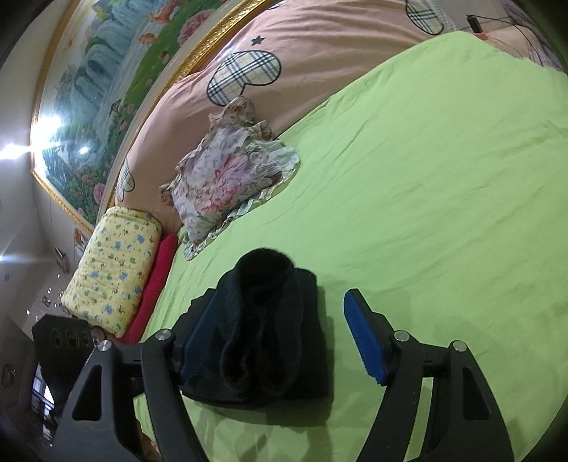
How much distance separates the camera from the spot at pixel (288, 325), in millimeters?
That's 163 millimeters.

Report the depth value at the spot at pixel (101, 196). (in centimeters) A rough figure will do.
Its depth is about 109 centimeters.

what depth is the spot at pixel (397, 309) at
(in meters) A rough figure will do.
Roughly 0.16 meters.

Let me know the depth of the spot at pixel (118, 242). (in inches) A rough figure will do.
Its depth is about 29 inches.

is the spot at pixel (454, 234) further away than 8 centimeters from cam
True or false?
true

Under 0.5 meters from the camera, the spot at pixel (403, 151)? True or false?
true

